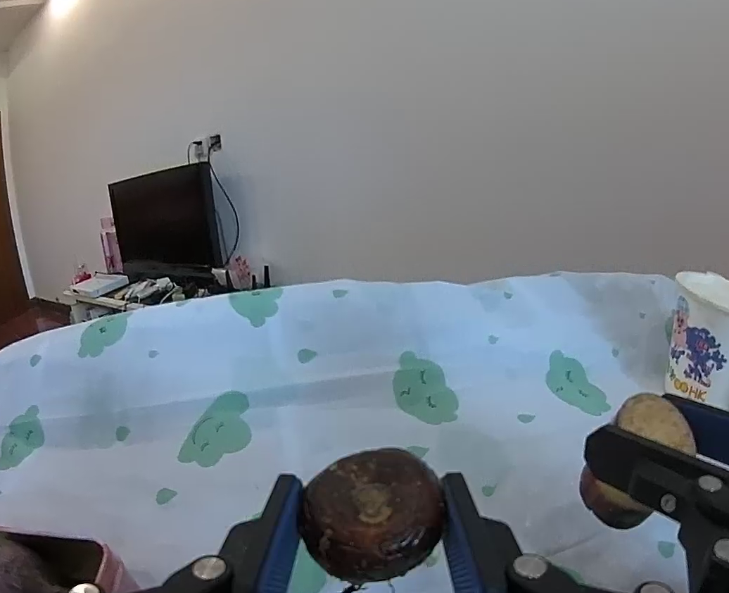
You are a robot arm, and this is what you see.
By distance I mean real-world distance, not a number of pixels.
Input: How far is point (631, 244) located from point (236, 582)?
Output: Looks like 4.2 feet.
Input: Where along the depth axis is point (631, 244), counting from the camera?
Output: About 3.5 feet.
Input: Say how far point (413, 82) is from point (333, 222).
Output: approx 1.8 feet
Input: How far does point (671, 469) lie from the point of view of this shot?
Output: The depth is 0.3 feet.
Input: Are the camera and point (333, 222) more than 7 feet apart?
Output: No
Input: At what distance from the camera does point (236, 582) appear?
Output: Somewhere near 0.2 feet.
